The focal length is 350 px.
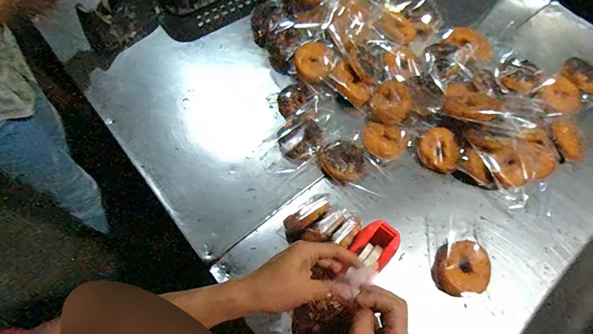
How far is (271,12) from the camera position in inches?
35.55

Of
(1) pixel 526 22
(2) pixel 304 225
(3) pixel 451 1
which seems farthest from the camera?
(3) pixel 451 1

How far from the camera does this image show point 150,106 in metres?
0.821

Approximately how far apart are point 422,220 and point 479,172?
0.156m

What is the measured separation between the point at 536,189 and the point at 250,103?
0.652 metres

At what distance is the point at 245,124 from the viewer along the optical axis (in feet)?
2.621

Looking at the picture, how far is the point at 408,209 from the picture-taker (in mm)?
737

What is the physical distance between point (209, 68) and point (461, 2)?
2.957 feet

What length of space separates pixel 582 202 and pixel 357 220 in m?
0.524

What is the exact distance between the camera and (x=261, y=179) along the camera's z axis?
753 millimetres

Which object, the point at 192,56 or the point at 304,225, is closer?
the point at 304,225

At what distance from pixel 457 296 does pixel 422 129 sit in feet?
1.125

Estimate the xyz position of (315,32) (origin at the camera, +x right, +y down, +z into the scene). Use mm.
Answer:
(44, -312, 822)

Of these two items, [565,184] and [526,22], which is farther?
[526,22]

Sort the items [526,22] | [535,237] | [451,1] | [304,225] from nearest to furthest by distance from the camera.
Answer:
[304,225]
[535,237]
[526,22]
[451,1]

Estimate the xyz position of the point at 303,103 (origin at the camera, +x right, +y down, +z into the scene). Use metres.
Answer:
(0.016, -0.144, 0.797)

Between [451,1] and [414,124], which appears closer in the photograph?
[414,124]

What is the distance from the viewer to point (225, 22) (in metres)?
0.980

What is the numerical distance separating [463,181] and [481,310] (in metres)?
0.257

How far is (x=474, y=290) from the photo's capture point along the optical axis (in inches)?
25.76

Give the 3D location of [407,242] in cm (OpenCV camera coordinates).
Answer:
(21.9, 14.9, 69.6)

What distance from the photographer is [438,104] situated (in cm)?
76.4

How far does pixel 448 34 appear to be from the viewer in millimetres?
902
